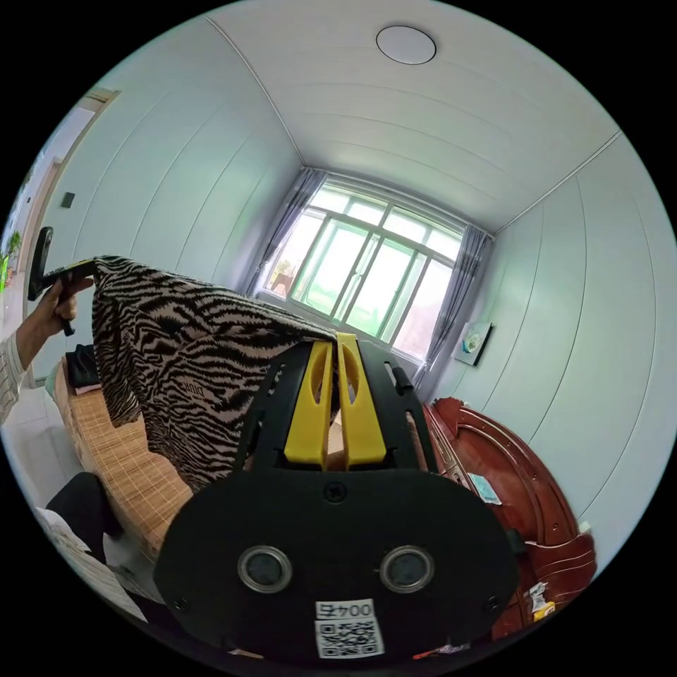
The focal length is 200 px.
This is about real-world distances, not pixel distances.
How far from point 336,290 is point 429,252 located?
144.0cm

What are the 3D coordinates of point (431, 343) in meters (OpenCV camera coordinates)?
(1.156, -0.023, 2.406)

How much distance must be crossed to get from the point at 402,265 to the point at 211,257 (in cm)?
244.3

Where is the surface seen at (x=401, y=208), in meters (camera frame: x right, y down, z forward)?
(0.903, -2.050, 2.484)

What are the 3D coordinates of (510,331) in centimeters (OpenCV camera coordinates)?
(151.1, -13.0, 139.4)

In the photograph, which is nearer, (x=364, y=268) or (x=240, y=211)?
(x=240, y=211)

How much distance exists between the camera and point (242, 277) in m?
2.499

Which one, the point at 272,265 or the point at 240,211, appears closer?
the point at 240,211

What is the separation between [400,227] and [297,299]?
183.6cm

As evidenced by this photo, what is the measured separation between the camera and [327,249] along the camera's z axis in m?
2.678

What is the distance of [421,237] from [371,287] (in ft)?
3.548

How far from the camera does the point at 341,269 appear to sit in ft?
8.733

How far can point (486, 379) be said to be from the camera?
149.2cm

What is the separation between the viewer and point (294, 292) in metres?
2.710

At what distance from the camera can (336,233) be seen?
2.656 metres

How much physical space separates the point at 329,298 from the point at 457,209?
7.563 ft

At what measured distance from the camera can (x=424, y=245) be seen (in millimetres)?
2493

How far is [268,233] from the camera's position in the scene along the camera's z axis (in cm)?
252.9

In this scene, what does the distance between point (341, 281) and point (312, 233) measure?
2.856ft

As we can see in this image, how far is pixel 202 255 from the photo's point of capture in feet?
5.642
